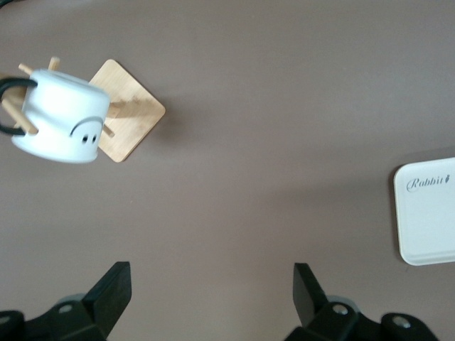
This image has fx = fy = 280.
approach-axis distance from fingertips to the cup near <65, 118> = 15.5 centimeters
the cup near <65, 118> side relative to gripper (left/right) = left
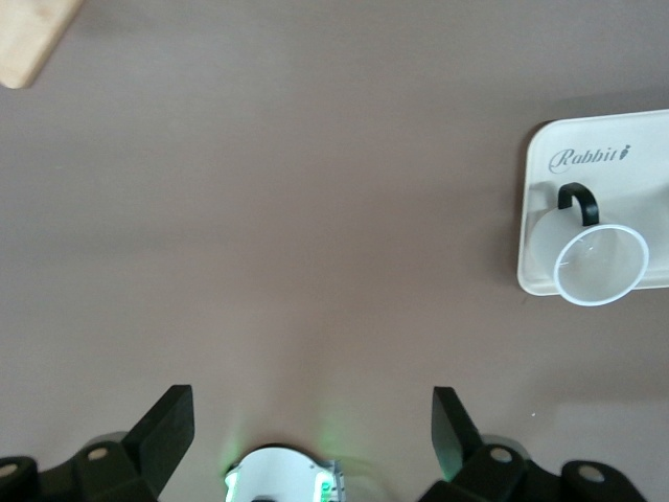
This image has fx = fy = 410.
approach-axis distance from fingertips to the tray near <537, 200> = 33.1 centimeters
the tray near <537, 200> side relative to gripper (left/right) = right
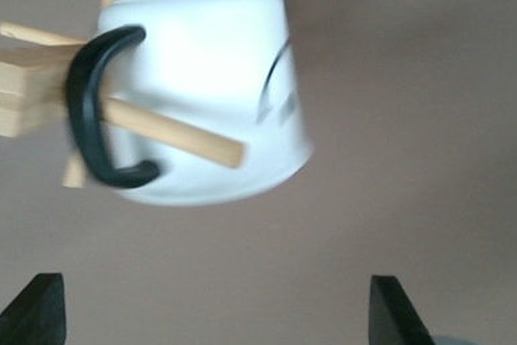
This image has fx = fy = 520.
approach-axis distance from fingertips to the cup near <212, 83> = 6.2 centimeters
